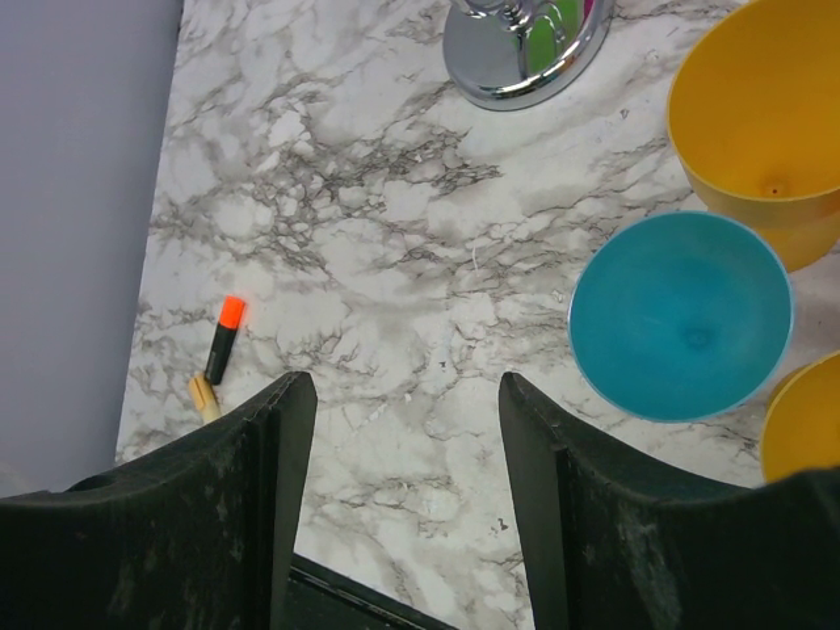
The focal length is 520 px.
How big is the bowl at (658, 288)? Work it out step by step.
Actual size ≈ 8.2 cm
Opposite edges: (656, 217), (705, 416)
Size in the image = sqrt((705 - 656)^2 + (416 - 217)^2) = 205 px
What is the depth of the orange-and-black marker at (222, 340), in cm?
62.8
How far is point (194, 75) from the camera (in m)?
0.717
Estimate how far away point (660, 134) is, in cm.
37.0
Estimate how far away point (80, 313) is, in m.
0.712
